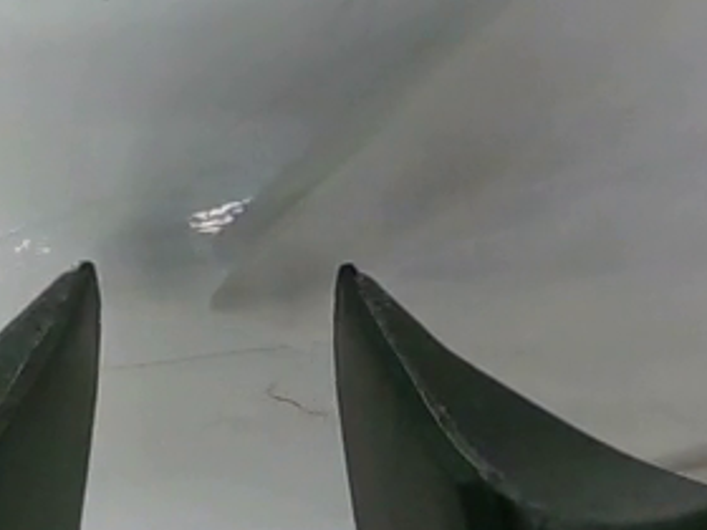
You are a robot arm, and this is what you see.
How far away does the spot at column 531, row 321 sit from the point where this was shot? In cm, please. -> 17 centimeters.
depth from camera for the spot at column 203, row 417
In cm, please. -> 18 centimeters.
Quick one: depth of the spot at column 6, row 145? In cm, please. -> 14 centimeters.
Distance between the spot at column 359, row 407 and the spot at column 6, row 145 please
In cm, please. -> 7 centimeters.
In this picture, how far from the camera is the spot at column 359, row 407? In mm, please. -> 125 millimeters.
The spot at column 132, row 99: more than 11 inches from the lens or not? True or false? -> False.
